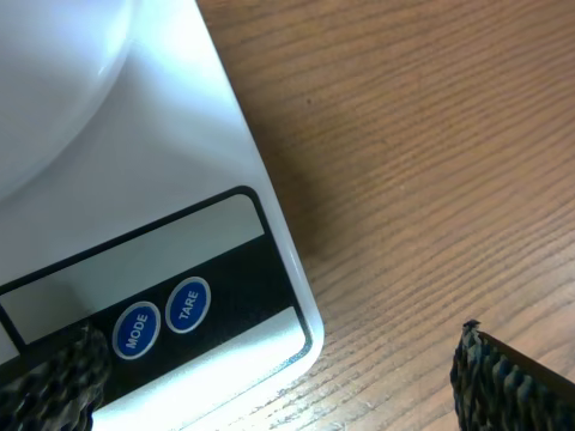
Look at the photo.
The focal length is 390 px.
<question>How far away from the viewer does pixel (259, 82) sit (cm)? Roughly is fine. Number only.</question>
<answer>13</answer>
<question>Depth estimate for pixel (32, 95), please. [cm] Roughly is fine. Number only.</question>
<answer>8</answer>
<question>Quick one: pixel (326, 196) or pixel (197, 145), which is farther out from the camera?</question>
<answer>pixel (326, 196)</answer>
